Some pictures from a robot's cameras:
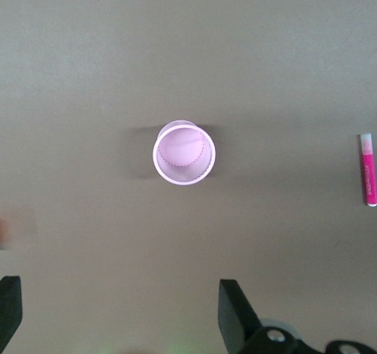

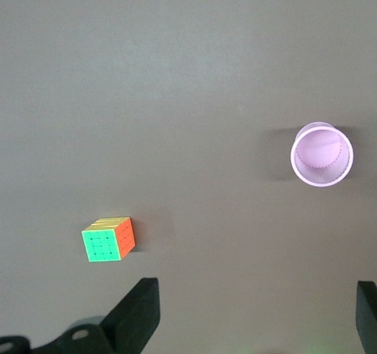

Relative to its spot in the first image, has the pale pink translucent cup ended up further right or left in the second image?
right
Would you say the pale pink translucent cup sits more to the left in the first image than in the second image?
yes
